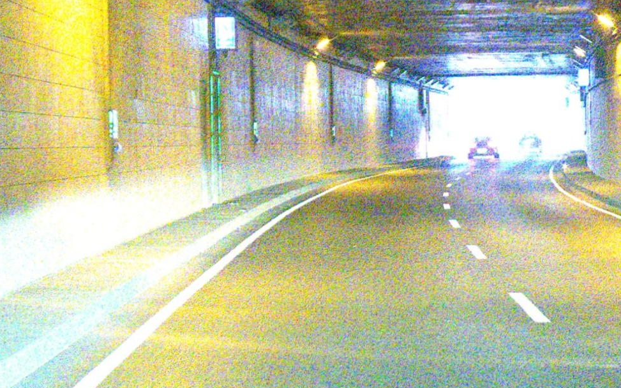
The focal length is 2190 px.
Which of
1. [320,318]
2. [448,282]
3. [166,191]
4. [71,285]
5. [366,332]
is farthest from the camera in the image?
[166,191]

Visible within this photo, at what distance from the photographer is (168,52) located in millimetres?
29471

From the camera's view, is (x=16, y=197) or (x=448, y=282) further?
(x=448, y=282)

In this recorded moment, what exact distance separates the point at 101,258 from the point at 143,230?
373 centimetres

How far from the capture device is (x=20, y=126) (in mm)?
17536

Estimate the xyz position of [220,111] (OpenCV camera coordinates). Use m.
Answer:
(-1.54, -1.41, 37.51)

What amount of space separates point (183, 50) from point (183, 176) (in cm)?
184

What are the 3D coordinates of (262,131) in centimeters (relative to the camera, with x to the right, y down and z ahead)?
(-102, -132, 4697)

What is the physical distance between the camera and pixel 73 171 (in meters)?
20.4

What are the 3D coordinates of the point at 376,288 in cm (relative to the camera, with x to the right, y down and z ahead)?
(64, 90, 2105)

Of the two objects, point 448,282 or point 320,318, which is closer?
point 320,318

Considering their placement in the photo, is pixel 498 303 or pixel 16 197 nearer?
pixel 16 197

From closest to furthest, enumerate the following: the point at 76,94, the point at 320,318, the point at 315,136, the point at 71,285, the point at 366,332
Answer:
the point at 366,332 < the point at 320,318 < the point at 71,285 < the point at 76,94 < the point at 315,136

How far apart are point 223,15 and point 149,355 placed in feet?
78.1

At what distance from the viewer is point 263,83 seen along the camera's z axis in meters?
47.3

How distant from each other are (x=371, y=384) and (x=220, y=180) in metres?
24.1

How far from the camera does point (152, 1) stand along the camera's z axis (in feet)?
90.6

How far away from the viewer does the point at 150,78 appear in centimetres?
2721

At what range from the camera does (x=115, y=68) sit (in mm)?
23632

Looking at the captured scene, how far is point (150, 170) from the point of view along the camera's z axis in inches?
1061

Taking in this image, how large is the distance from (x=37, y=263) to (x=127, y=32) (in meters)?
6.94

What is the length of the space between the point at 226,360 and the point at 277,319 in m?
3.19

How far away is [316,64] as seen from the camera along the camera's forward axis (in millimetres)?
63272
